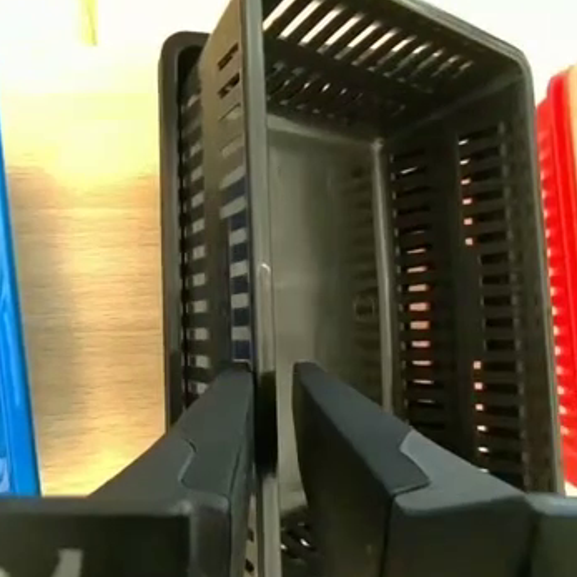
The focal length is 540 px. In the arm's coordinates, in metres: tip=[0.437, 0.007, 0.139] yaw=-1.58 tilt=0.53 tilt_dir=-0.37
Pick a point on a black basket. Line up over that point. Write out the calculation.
Black basket: at (364, 236)
Spot straight below the gripper: (202, 369)
Offset right in the image ≈ 0.063 m
Offset up in the image ≈ 0.053 m
Image right, in the arm's axes = (cos(yaw), sin(yaw)) = (cos(-1.58), sin(-1.58)) = (-0.009, -1.000)
Image up, in the arm's axes = (-sin(yaw), cos(yaw)) = (1.000, -0.009)
Move = offset right × image right + offset up × image up = 0.063 × (-0.009, -1.000) + 0.053 × (1.000, -0.009) = (0.052, -0.063) m
Goal = tip + move = (0.437, 0.007) + (0.052, -0.063) = (0.489, -0.056) m
Distance to move = √(0.052² + (-0.063)²) = 0.082 m
Lined up before the move (within 0.02 m)? 0.082 ≥ 0.02, so no
